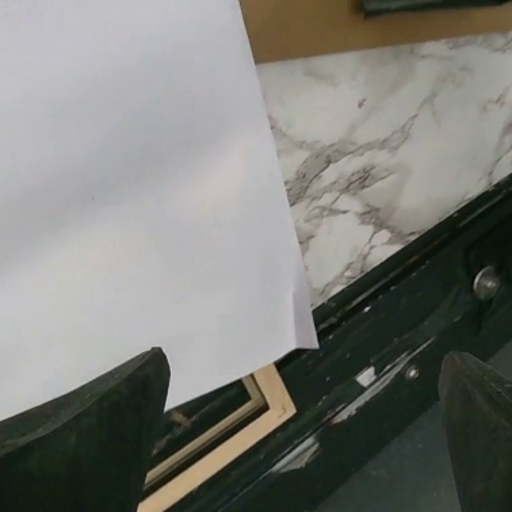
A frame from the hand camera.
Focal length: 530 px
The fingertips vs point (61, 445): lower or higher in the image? higher
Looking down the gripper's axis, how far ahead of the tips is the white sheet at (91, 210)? ~123 millimeters
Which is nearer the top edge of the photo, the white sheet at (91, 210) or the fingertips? the white sheet at (91, 210)
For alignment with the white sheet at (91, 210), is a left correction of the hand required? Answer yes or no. yes
